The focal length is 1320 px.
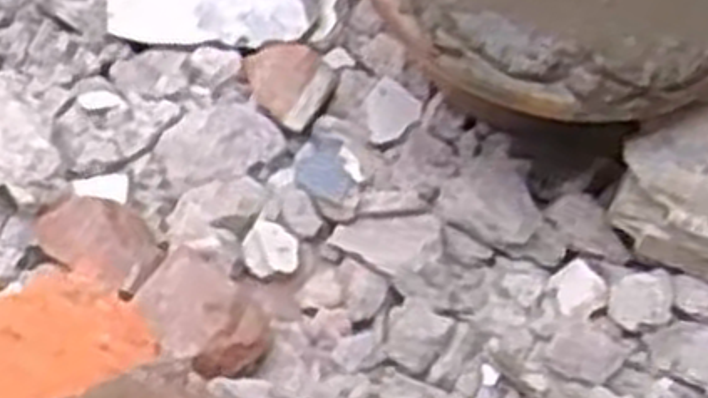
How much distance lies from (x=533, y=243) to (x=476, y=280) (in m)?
0.04

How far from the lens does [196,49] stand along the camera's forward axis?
2.890ft

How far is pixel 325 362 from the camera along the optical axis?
0.76 meters

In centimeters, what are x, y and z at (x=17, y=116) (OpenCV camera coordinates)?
(-21.0, -5.2, 82.8)

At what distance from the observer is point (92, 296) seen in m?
0.57

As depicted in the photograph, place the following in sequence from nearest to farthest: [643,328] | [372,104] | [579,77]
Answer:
1. [579,77]
2. [643,328]
3. [372,104]

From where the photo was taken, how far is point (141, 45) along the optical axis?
0.89 metres

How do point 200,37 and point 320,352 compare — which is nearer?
point 320,352

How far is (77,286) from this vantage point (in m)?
0.58

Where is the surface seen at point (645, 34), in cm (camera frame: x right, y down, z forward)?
(15.0, -8.5, 68.2)

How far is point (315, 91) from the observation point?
863 mm

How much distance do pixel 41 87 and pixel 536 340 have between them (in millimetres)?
362

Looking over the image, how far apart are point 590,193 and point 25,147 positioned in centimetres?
34.2

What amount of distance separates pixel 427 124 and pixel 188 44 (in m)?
0.17

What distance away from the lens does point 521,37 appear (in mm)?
689

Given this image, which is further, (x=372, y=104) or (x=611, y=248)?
(x=372, y=104)

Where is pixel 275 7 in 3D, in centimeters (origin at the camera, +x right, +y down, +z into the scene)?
(-5.2, -12.6, 87.0)

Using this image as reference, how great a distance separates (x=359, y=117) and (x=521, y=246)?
14.7cm

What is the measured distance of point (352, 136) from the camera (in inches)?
33.59

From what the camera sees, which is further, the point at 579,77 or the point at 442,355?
the point at 442,355

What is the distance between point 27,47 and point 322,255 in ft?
0.85

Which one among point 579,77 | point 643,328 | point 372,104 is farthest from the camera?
point 372,104

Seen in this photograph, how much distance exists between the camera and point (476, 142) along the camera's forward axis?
2.759ft
